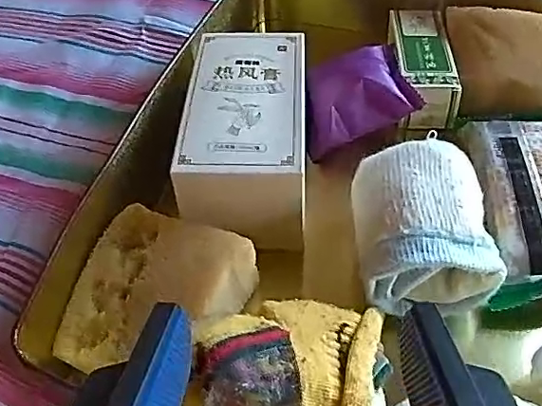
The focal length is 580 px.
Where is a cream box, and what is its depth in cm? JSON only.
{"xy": [241, 143], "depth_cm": 22.6}
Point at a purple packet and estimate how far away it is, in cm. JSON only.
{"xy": [357, 92], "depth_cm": 28.6}
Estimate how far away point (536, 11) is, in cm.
31.7
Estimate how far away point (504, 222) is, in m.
0.238
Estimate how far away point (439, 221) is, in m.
0.208
